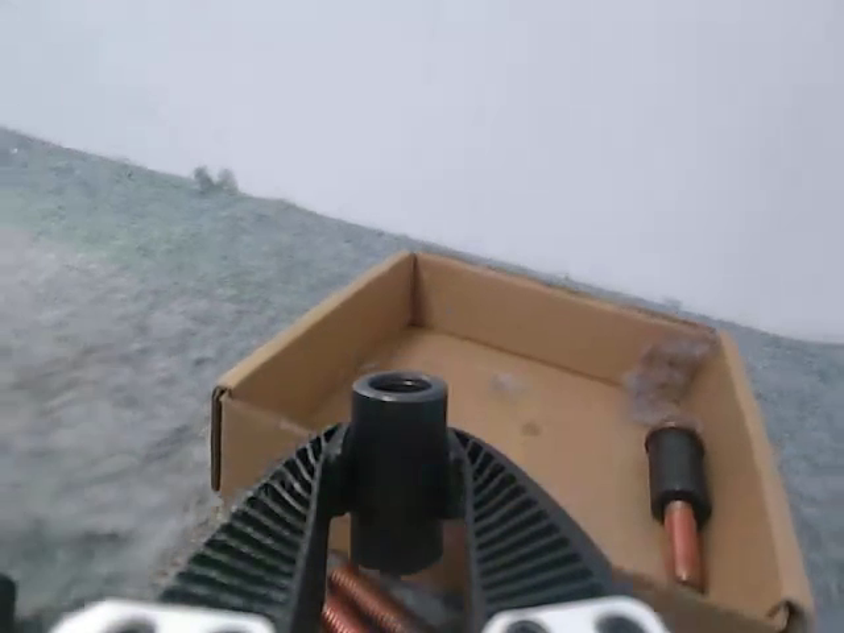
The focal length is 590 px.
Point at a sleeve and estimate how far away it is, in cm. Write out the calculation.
Location: (396, 508)
Opposite edges: (392, 372), (405, 574)
Apparent span = √((405 − 392)² + (574 − 372)²) = 202 px
Real span ≈ 4.0 cm
Distance from the camera = focal length × real span ÷ apparent span = 590 × 4.0 ÷ 202 = 11.7 cm
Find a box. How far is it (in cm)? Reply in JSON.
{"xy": [569, 330], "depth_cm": 31.4}
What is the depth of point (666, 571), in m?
0.208
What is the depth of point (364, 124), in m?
0.424
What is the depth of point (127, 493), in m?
0.194
